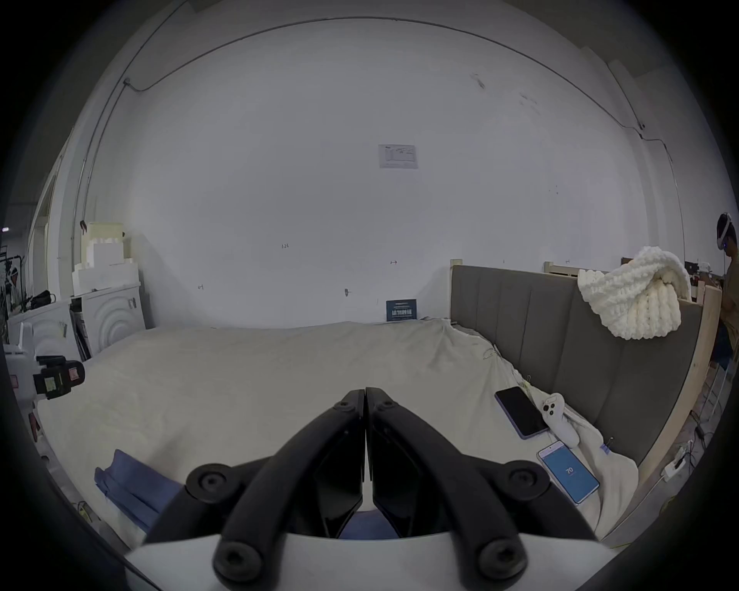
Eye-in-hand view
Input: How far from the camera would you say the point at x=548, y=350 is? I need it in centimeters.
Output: About 42.4 centimeters.
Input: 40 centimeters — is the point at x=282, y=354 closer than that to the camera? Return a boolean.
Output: false
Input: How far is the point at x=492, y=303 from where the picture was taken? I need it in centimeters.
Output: Estimated at 71.9 centimeters.
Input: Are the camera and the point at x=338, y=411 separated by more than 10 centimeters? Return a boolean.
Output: false
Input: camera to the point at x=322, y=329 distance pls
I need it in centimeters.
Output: Around 110.3 centimeters.
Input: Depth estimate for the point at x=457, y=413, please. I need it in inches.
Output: 16.8 inches or so.
